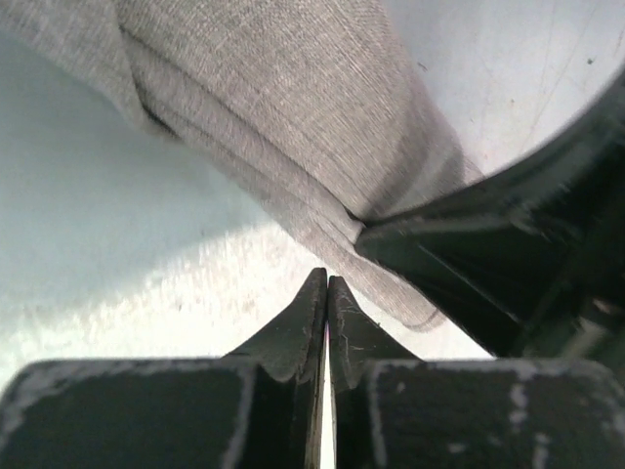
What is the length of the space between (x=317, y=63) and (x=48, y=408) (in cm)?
13.3

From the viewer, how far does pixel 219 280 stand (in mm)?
165

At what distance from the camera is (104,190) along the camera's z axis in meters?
0.13

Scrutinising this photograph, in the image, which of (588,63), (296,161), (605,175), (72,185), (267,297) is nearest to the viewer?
(605,175)

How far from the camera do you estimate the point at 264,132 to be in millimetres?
144

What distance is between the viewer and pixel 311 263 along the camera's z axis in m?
0.19

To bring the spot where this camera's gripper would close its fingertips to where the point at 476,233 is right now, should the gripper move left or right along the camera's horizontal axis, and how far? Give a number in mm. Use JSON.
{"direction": "right", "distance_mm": 49}

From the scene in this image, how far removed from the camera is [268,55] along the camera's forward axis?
134 mm

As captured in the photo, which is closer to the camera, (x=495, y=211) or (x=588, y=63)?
(x=495, y=211)

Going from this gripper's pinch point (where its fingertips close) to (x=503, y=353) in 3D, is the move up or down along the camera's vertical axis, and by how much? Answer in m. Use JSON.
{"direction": "down", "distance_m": 0.025}

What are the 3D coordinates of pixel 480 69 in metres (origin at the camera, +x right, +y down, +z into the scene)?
(0.090, -0.088, 0.220)

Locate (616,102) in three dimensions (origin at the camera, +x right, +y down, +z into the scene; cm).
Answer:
(7.7, -3.3, 10.1)

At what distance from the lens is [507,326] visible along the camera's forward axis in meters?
0.15

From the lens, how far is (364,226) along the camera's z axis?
18.7 centimetres

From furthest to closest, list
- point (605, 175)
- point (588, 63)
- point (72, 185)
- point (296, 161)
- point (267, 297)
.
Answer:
point (588, 63)
point (267, 297)
point (296, 161)
point (72, 185)
point (605, 175)

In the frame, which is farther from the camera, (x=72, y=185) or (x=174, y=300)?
(x=174, y=300)

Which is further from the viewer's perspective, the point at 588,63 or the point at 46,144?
the point at 588,63

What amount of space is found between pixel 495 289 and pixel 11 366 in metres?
0.16

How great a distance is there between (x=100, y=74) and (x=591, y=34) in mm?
318

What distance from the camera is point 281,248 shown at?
0.18 meters

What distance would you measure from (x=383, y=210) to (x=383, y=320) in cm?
8.4

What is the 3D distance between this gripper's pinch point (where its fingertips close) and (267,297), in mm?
42

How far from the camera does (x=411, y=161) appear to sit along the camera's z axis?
18.0cm

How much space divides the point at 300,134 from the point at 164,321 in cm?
8.5

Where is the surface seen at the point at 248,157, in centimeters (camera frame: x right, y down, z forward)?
(-2.2, -2.6, 14.5)

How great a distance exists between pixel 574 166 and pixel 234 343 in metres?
0.14

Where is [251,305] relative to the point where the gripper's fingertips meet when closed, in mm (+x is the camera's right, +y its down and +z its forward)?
(-31, 12, 29)
